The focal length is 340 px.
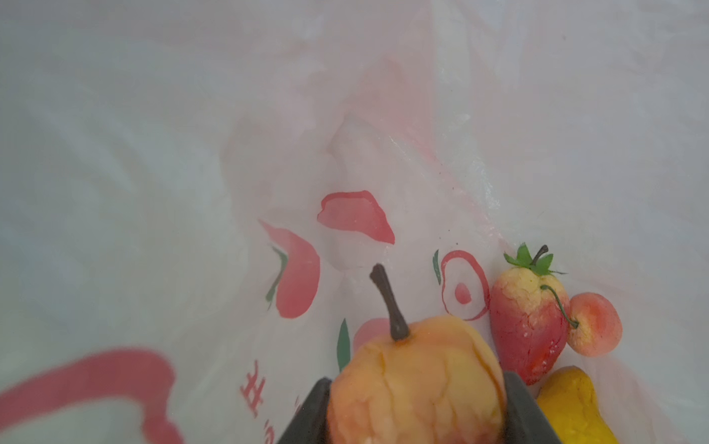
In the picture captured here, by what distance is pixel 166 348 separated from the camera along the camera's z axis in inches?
7.15

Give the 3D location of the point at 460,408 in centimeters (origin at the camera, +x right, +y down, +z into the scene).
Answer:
(2.2, 3.6, 7.0)

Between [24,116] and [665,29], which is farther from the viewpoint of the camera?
[665,29]

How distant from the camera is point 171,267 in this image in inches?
7.55

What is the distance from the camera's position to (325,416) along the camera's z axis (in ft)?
0.261

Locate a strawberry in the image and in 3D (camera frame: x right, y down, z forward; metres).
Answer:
(526, 319), at (0.119, 0.062, 0.224)

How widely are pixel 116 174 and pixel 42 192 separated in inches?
1.18

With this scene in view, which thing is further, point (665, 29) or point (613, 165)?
point (613, 165)

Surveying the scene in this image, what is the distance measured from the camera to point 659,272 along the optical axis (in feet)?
0.972

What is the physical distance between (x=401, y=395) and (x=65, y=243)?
0.187m

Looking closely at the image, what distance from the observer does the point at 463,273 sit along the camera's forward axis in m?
0.254

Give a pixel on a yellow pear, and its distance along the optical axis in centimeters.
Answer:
(578, 425), 20.2 centimeters

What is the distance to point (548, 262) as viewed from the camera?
26.5cm

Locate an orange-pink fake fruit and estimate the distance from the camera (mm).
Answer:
[416,388], 73 mm

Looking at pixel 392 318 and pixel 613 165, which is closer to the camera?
pixel 392 318

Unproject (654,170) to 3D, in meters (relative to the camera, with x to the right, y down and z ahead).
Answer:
(0.265, -0.043, 0.268)

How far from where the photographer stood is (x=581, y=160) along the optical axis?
0.300 metres

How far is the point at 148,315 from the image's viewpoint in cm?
18.3

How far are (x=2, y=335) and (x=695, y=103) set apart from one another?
17.15 inches
